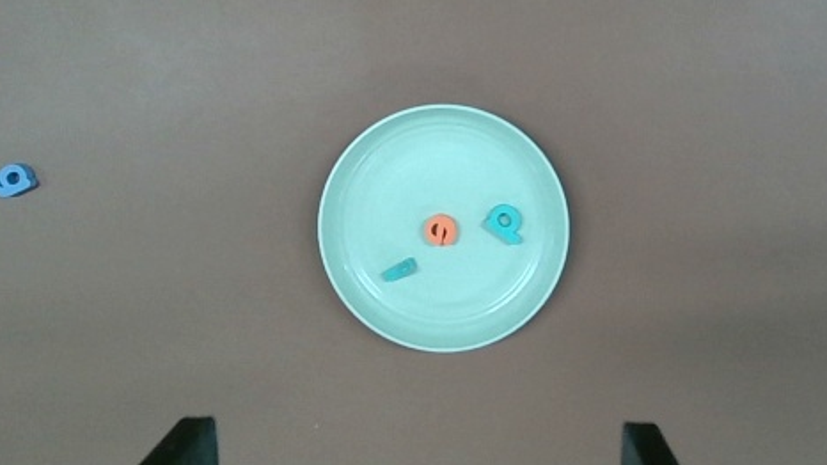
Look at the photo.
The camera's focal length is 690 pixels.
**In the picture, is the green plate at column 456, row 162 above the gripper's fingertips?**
yes

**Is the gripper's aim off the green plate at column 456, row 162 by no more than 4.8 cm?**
yes

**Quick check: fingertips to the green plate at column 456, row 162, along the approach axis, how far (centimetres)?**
about 40 cm

